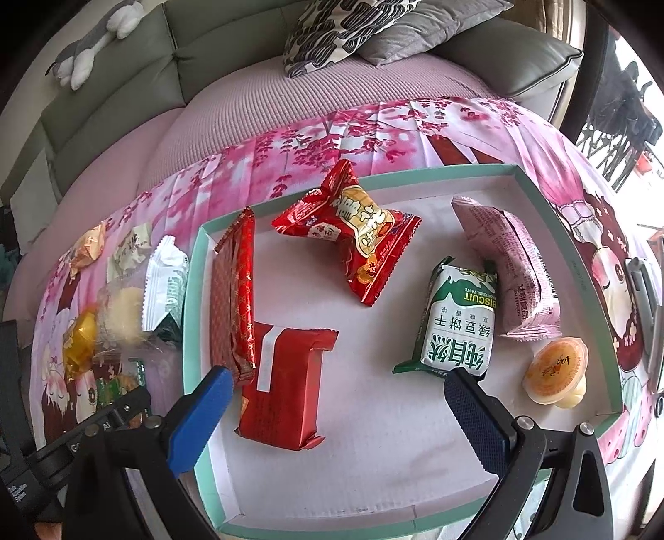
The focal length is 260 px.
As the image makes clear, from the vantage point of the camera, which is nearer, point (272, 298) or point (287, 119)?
point (272, 298)

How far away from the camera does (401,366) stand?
137mm

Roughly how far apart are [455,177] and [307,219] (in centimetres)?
13.2

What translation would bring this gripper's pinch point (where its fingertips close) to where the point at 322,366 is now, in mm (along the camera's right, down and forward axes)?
(-10, 10, 27)

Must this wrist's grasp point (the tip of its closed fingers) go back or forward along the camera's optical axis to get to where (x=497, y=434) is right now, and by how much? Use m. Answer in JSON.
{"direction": "back", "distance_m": 0.070}

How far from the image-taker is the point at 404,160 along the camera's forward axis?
22.4cm

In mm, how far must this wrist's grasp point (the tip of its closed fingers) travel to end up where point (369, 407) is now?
40

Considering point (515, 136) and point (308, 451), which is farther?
point (515, 136)

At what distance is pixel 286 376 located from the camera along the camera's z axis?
5.18 inches

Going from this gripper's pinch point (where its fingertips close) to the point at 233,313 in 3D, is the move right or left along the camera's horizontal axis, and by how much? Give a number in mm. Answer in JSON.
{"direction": "left", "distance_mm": 64}

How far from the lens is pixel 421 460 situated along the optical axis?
4.87 inches

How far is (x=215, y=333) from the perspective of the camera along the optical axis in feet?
0.534

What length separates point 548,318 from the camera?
4.67 inches

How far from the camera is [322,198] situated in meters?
0.158

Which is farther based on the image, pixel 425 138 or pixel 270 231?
pixel 425 138

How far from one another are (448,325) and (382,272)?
0.058 metres

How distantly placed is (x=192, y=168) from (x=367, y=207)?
0.303 meters

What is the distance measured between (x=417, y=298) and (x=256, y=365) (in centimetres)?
11.0

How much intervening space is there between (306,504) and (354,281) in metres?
0.153

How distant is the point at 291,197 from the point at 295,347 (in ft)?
0.374

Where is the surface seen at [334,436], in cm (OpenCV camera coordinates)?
(-0.2, 8.7, 13.8)

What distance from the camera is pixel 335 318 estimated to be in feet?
0.551

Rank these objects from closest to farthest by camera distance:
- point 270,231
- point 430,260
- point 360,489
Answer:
1. point 360,489
2. point 430,260
3. point 270,231

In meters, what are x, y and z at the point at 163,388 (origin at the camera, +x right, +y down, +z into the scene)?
(-0.145, 0.080, 0.166)

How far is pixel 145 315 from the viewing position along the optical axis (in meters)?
0.123

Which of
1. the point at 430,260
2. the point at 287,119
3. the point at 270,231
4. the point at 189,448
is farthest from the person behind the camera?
the point at 287,119

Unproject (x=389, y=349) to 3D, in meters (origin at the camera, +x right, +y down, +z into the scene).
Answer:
(0.033, 0.035, 0.155)
